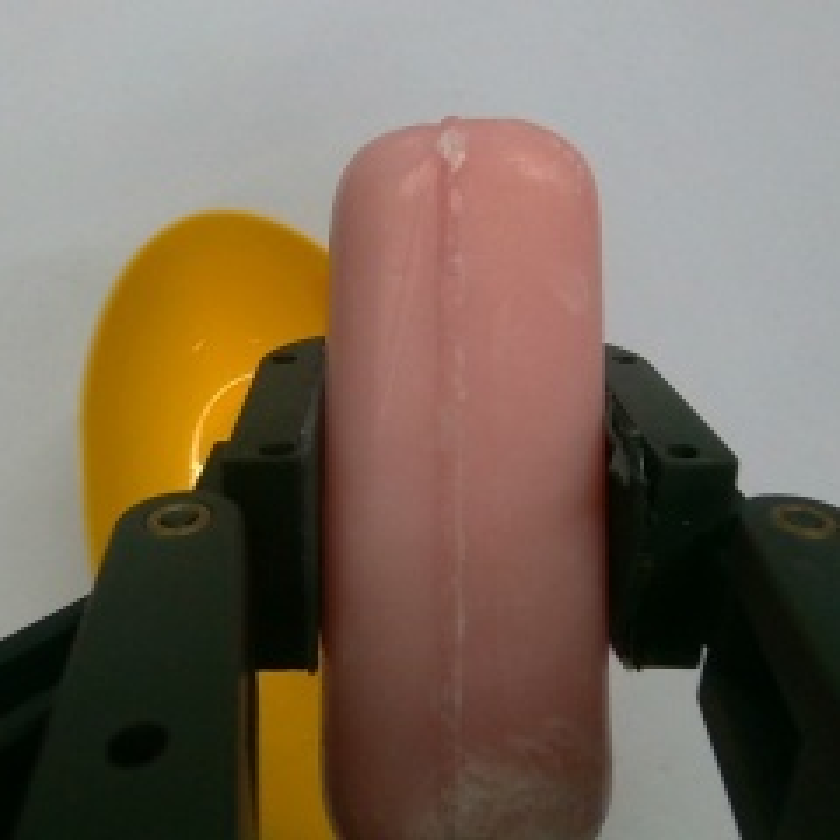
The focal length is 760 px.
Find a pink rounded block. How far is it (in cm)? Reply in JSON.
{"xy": [463, 575], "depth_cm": 8.1}
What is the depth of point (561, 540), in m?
0.083
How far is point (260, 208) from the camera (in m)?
0.220
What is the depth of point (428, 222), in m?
0.083
